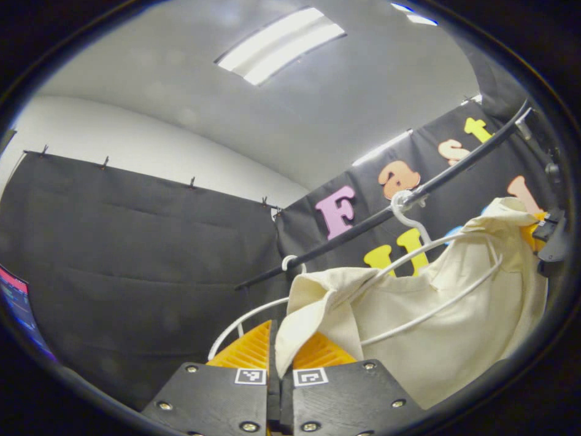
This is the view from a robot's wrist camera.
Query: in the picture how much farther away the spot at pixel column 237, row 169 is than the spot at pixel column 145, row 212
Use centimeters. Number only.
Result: 124.2
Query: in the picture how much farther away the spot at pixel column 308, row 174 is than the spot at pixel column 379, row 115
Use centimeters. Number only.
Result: 77.3
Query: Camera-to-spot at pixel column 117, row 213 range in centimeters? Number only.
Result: 65.1
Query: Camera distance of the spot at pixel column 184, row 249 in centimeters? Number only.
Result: 82.7
